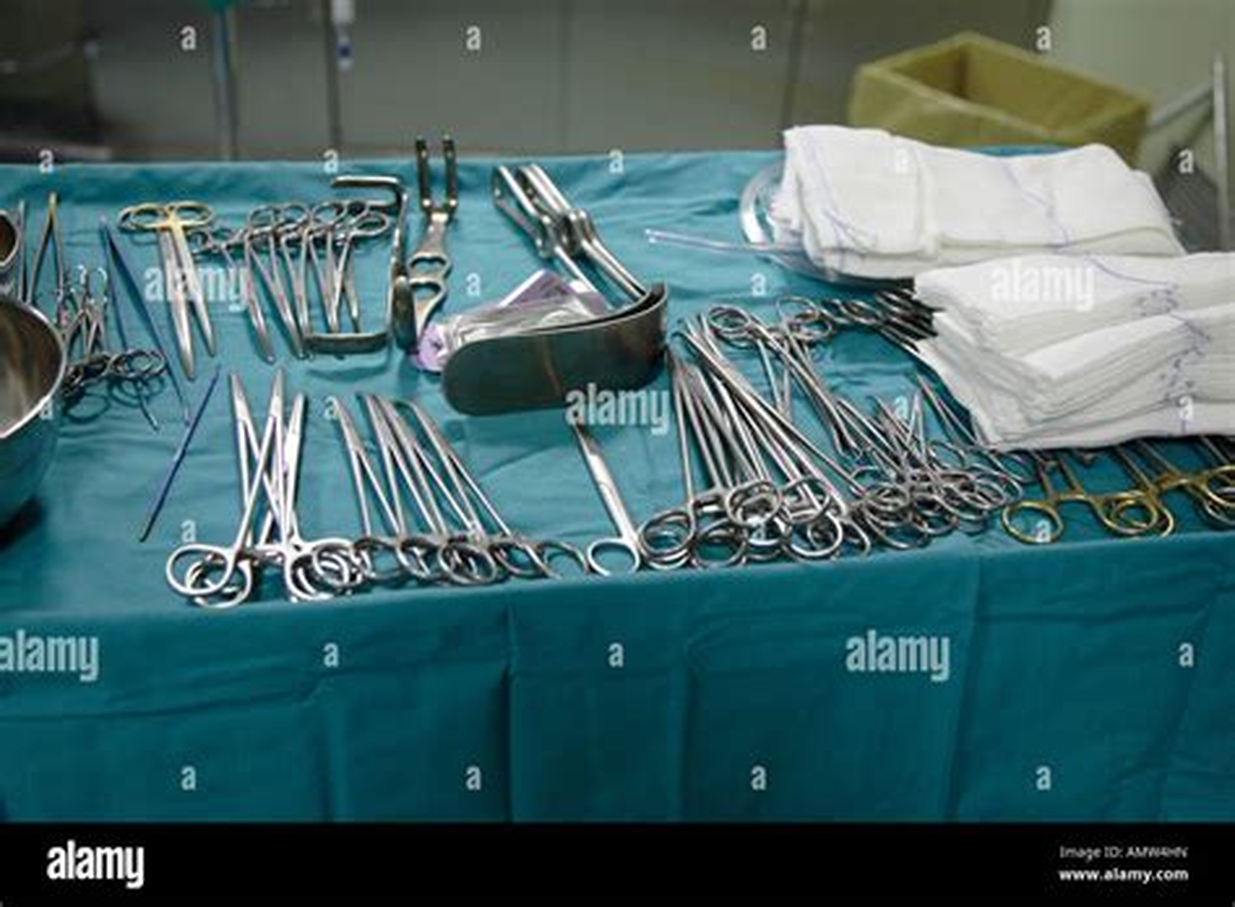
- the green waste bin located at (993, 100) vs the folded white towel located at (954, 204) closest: The folded white towel.
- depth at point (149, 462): 1.67 metres.
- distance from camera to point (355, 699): 1.58 metres.
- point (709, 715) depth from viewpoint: 1.65 metres.
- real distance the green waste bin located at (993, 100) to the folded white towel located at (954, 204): 0.76 metres.
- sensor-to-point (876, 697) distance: 1.66 metres.
